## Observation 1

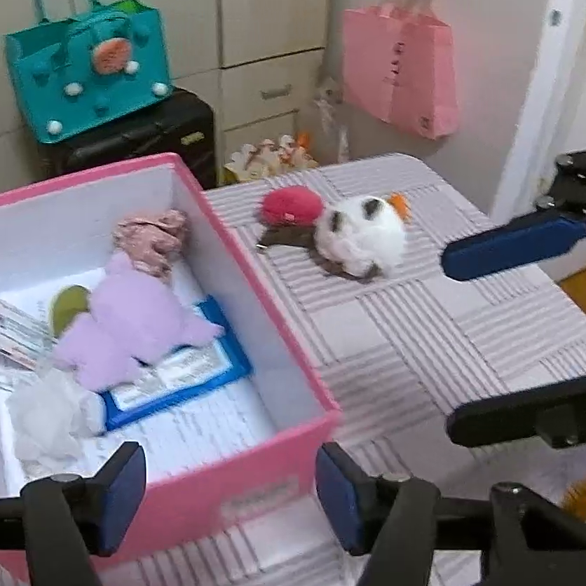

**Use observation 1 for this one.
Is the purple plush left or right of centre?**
Left

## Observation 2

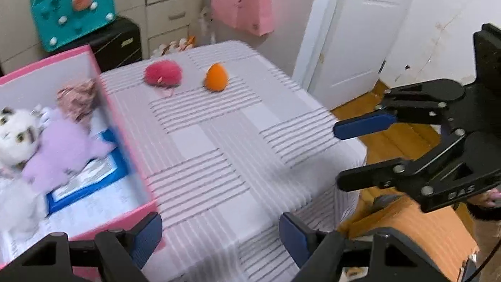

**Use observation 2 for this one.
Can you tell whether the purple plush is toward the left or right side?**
Left

